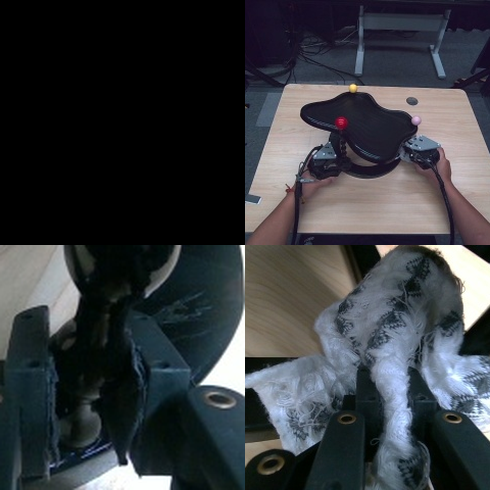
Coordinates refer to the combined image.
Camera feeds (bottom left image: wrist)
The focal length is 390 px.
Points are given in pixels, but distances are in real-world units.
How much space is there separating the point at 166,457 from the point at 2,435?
3.9cm

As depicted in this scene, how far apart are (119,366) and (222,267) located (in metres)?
0.102

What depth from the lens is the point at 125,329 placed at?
84 millimetres

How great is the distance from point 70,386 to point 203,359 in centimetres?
5.9

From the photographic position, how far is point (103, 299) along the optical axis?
76mm

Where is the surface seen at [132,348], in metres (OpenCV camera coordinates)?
(0.002, -0.004, 0.088)

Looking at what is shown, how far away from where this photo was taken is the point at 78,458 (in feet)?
0.315

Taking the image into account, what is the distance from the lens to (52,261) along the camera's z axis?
16.6 centimetres

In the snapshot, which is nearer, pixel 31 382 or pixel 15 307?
pixel 31 382

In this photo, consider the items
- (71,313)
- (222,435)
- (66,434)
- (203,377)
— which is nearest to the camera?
(222,435)

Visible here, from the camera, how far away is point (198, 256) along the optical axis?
17.1 centimetres

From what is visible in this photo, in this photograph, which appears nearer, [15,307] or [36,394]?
[36,394]

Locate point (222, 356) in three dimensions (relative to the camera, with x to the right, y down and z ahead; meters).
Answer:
(0.036, -0.004, 0.151)

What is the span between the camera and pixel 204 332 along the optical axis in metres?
0.143

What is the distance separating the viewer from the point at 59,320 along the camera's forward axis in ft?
0.476

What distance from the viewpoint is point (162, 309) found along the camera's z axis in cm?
14.4

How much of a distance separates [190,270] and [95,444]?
97mm
